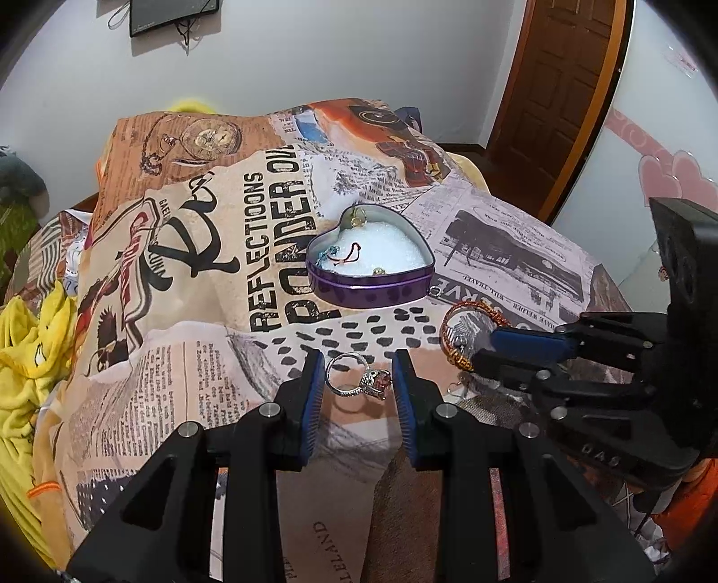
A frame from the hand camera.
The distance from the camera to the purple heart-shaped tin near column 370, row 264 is 21.5 centimetres.
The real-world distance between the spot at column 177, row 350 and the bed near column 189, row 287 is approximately 7.1 centimetres.
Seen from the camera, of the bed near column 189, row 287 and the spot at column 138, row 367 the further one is the bed near column 189, row 287.
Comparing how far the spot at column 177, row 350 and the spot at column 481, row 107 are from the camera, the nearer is the spot at column 177, row 350.
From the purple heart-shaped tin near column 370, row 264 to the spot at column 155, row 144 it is 50.5 centimetres.
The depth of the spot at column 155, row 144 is 36.7 centimetres.
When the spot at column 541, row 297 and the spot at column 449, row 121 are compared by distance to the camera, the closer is the spot at column 541, row 297.
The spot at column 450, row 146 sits 184.3 centimetres from the camera.
